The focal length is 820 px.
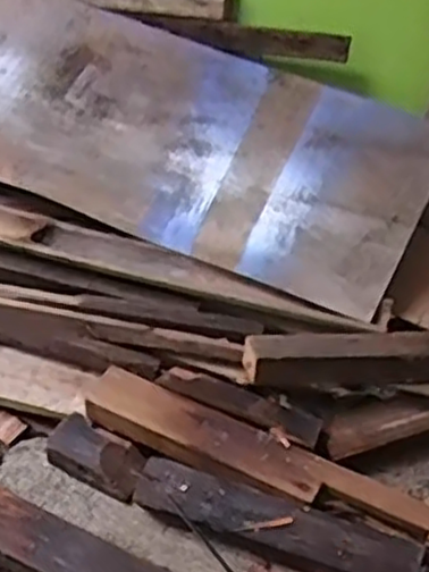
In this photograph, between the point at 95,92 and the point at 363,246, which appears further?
the point at 95,92

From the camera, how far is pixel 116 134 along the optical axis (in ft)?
3.75

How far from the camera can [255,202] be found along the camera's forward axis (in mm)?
1078

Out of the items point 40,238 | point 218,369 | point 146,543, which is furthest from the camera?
point 40,238

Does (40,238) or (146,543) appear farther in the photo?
(40,238)

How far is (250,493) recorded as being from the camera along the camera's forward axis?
0.88 m

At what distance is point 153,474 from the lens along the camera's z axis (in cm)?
90.6

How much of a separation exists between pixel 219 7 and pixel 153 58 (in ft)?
0.43

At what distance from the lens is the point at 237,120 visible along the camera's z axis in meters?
1.12

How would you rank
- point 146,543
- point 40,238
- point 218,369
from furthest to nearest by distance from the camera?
point 40,238 > point 218,369 > point 146,543

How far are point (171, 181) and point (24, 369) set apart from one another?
31.5 centimetres

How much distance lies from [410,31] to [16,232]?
0.65 meters

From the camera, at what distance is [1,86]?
1.18 metres

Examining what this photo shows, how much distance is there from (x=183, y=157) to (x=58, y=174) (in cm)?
17.1

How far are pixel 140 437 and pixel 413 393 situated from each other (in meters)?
0.32

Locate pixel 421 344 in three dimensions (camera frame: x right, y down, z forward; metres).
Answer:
(0.235, 0.069, 0.951)

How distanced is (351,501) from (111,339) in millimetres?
350

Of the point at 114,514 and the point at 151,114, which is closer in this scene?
the point at 114,514

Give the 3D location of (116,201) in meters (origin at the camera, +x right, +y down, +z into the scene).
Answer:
(-0.131, -0.109, 1.113)

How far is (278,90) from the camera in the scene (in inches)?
44.37

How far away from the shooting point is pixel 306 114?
112.3 centimetres

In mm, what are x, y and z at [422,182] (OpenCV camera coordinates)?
(258, -124, 1075)

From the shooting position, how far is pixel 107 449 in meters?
0.92
